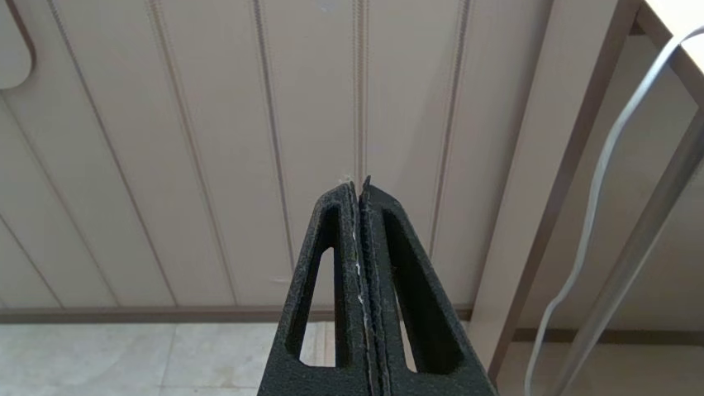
At what distance from the camera does point (166, 383) appear? Roughly is fine.
Answer:
roughly 88 cm
What distance separates point (166, 383) from point (256, 153)? Roughly is fine.
Answer:
roughly 45 cm
Which has the larger distance to the camera, point (126, 338) or point (93, 122)?
Answer:
point (126, 338)
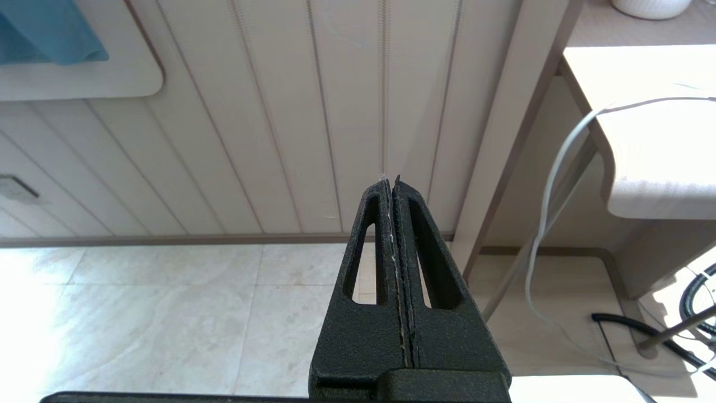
At what distance from the camera does point (208, 59) appear? Roughly is fine.
Answer:
roughly 61 cm
What distance separates point (277, 364) from point (554, 319)? Roughly is fine.
Answer:
roughly 72 cm
Which has the larger distance to the camera, point (683, 192) or point (277, 364)?
Answer:
point (277, 364)
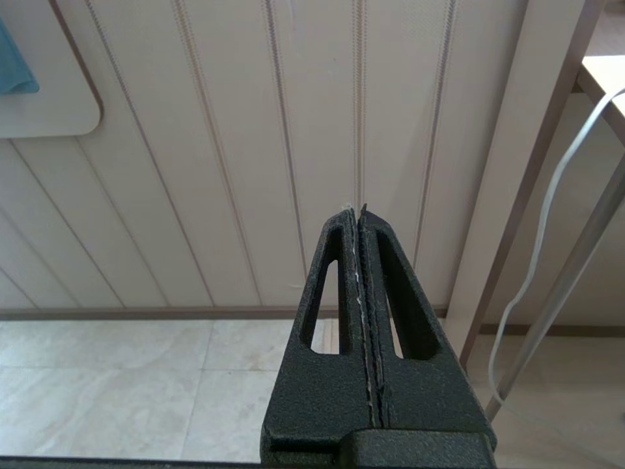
At what distance from the camera does point (437, 44) appear? Roughly is fine.
Answer:
roughly 56 cm
What distance separates point (463, 212) from point (606, 288)? Roughly is fine.
Answer:
roughly 39 cm
Which has the larger distance to the camera, point (344, 170) or point (606, 288)?
Answer:
point (606, 288)
